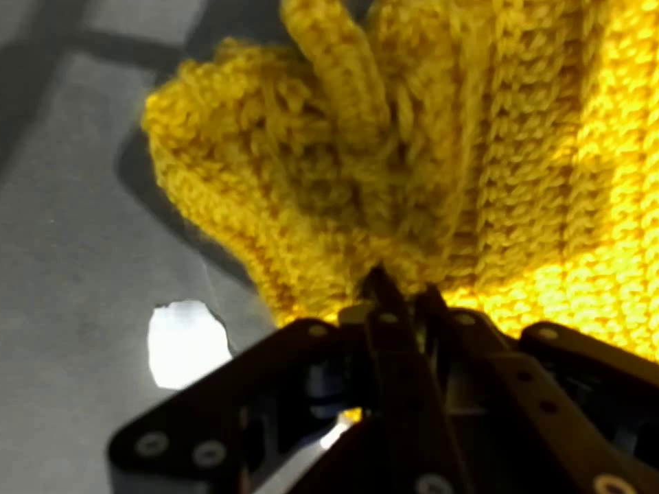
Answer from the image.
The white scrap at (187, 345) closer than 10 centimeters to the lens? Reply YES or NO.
NO
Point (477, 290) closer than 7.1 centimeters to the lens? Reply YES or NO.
NO
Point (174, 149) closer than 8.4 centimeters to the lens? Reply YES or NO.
NO
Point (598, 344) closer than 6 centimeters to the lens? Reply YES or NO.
NO
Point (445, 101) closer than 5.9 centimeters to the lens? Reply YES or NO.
NO
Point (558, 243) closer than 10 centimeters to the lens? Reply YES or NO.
NO
